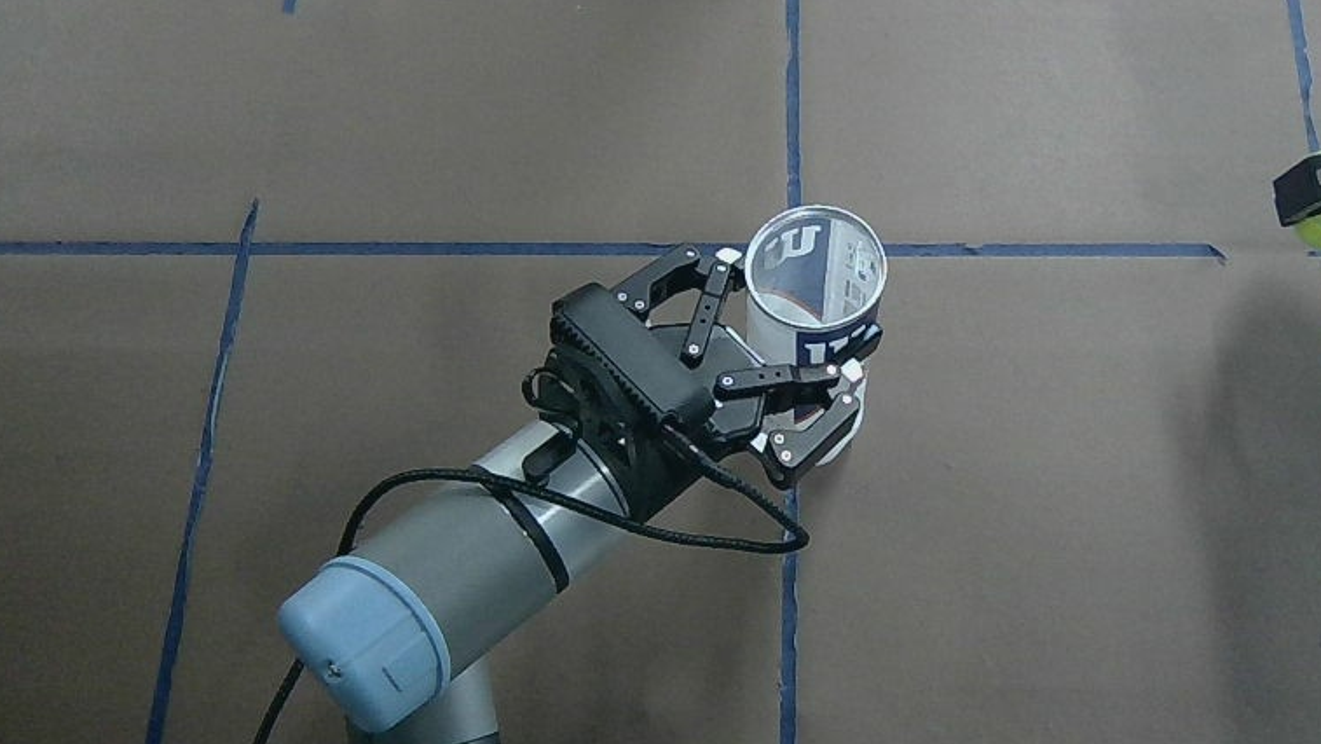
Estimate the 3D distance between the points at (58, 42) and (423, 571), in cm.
69.0
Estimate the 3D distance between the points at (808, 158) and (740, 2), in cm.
15.3
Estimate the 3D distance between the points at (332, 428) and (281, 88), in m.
0.285
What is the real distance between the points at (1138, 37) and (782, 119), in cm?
29.4
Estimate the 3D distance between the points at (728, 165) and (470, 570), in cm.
46.4
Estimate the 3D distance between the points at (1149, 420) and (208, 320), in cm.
67.0
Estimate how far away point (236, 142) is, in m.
0.926
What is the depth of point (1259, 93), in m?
0.945
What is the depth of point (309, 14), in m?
0.967
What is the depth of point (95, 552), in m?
0.817
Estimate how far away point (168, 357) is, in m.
0.861
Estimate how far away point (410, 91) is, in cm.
94.2
